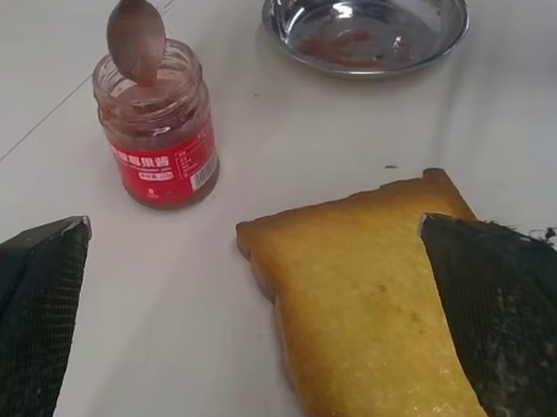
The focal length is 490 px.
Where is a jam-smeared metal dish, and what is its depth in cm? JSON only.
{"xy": [353, 19], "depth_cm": 36.6}
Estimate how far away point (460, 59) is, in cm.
33.2
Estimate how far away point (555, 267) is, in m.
0.067
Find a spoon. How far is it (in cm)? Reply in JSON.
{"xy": [135, 26], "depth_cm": 20.8}
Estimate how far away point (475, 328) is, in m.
0.080
